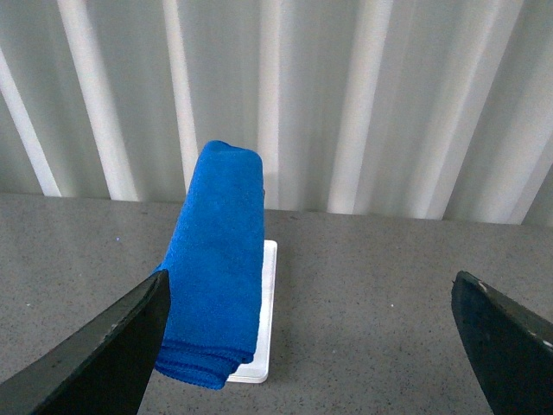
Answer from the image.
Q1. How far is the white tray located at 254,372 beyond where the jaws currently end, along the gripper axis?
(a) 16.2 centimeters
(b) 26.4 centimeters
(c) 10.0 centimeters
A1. a

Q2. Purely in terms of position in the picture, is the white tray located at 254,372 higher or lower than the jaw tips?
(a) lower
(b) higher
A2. a

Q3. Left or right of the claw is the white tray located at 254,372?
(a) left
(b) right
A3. a

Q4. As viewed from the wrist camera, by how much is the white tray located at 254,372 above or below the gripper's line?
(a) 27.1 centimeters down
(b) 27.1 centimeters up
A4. a

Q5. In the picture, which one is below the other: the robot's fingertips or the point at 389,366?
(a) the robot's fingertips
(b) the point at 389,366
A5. b

